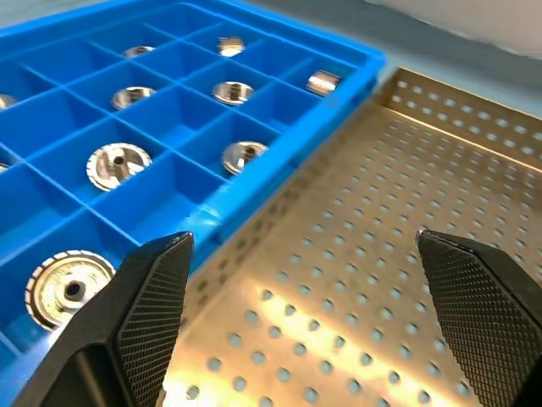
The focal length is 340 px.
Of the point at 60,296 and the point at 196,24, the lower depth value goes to the point at 60,296.
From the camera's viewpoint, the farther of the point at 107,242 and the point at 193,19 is the point at 193,19.
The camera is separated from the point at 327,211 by 24.1 centimetres.
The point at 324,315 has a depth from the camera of 19.0 centimetres.
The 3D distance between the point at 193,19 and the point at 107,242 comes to 26.1 centimetres.
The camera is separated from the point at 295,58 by 30.6 centimetres.
